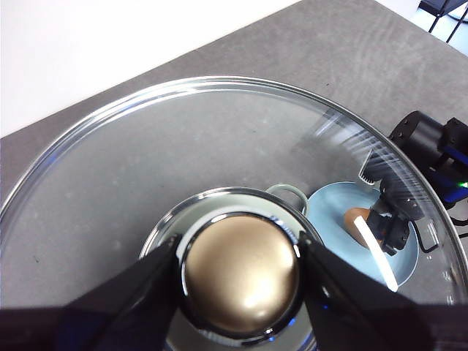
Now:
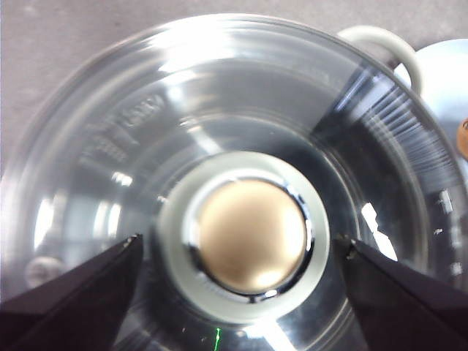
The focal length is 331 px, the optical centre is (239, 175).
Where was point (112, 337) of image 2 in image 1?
on the gripper
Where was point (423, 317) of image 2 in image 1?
on the gripper
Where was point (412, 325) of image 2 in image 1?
on the gripper
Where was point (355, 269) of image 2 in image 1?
on the gripper
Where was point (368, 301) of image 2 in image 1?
on the gripper
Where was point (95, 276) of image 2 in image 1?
on the gripper
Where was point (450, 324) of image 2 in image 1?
on the gripper
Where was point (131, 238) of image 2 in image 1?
on the gripper
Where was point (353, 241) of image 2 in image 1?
on the gripper
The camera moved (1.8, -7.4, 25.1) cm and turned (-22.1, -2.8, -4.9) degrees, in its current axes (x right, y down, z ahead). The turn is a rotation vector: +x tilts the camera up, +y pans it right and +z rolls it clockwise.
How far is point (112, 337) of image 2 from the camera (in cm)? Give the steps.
Match in image 1: it moves with the camera, so can't triangulate
Estimated depth ≈ 10.6 cm
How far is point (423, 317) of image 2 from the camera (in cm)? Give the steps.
Match in image 1: it moves with the camera, so can't triangulate
Estimated depth ≈ 8.1 cm
